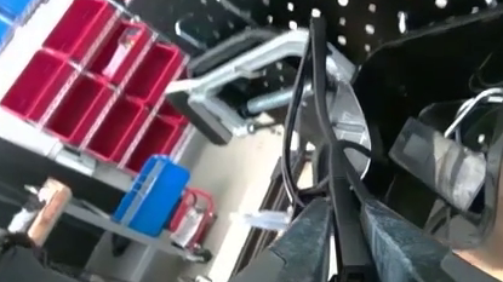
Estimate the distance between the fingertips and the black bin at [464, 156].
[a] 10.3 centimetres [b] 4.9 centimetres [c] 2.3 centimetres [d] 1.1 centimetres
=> a
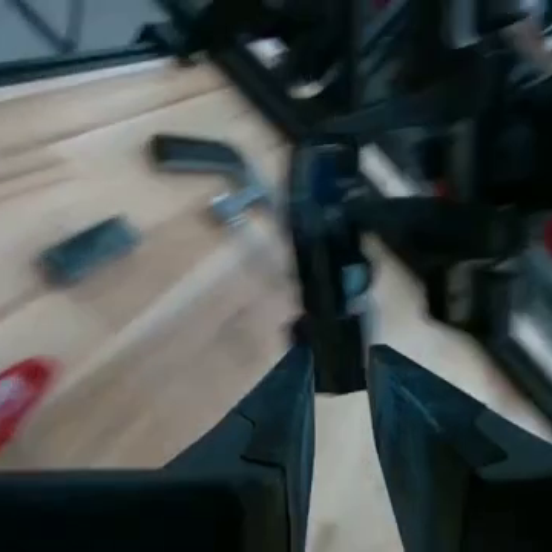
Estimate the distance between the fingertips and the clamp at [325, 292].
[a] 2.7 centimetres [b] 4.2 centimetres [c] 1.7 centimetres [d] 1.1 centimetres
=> b
